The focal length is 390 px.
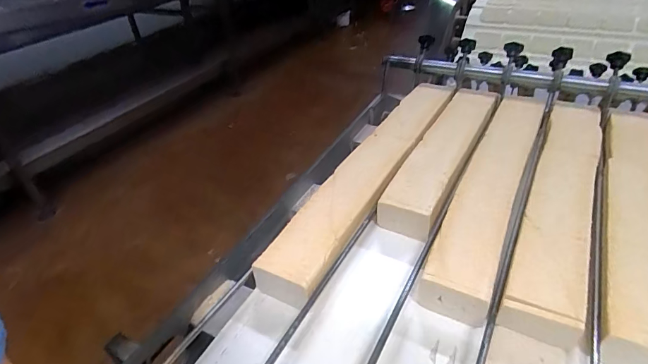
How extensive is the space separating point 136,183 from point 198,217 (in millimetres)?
533

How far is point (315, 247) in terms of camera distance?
488 millimetres

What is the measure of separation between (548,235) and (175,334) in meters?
0.462

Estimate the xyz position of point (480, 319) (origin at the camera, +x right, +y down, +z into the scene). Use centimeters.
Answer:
(17.2, 15.2, 43.5)

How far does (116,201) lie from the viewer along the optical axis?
240.7 cm

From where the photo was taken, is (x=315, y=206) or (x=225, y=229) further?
(x=225, y=229)

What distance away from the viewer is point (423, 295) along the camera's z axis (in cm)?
45.7

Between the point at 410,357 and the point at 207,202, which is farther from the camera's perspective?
the point at 207,202

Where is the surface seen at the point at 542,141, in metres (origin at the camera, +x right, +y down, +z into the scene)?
(0.345, -0.064, 0.623)

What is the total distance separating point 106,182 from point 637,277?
8.753ft

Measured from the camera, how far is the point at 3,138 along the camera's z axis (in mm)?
2136

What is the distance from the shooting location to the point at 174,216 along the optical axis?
7.495 ft

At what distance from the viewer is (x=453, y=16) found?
124.4cm

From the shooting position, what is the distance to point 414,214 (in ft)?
1.744

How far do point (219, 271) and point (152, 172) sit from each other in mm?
2183

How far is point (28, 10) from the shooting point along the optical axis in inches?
59.28

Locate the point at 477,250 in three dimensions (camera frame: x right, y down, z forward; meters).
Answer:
(0.180, 0.080, 0.462)

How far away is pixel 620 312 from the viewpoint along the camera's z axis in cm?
38.7

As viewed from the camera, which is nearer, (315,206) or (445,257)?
(445,257)

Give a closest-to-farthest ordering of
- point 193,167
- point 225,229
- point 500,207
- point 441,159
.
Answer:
point 500,207 < point 441,159 < point 225,229 < point 193,167

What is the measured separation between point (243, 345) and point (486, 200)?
358 millimetres

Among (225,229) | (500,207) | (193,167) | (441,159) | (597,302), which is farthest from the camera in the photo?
(193,167)

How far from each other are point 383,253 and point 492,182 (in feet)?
0.597
